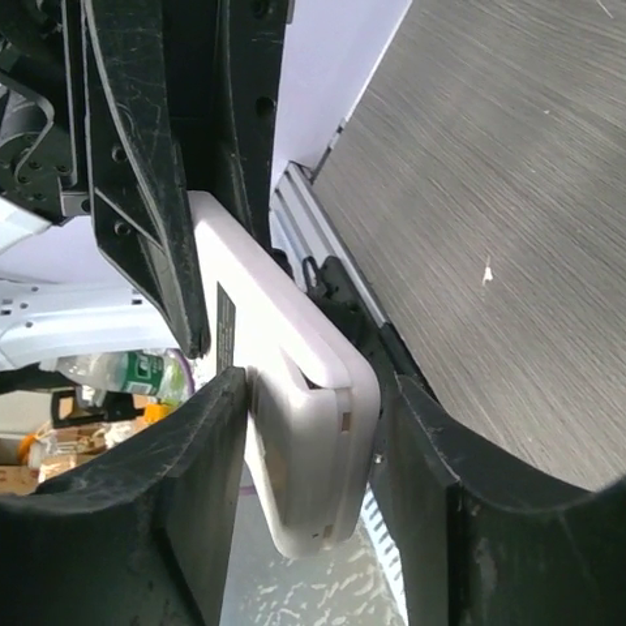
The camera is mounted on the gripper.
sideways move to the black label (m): left: 0.025
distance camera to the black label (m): 0.155
